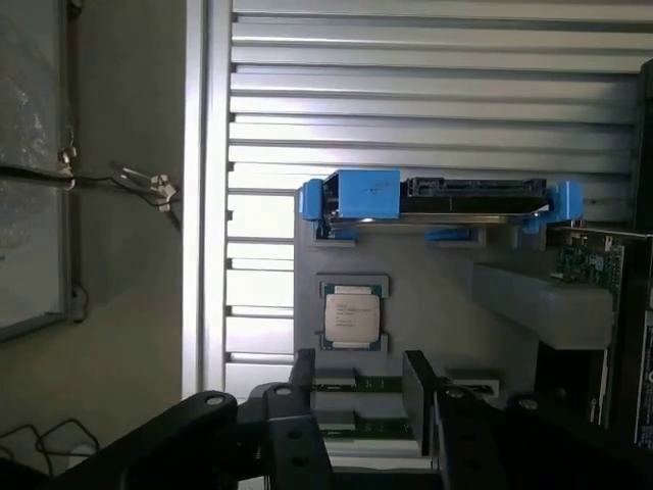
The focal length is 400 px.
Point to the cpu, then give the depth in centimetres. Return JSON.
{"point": [352, 314], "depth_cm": 31.3}

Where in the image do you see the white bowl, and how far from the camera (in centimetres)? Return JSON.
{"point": null, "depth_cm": null}

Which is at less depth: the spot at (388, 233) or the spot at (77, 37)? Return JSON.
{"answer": "spot at (388, 233)"}

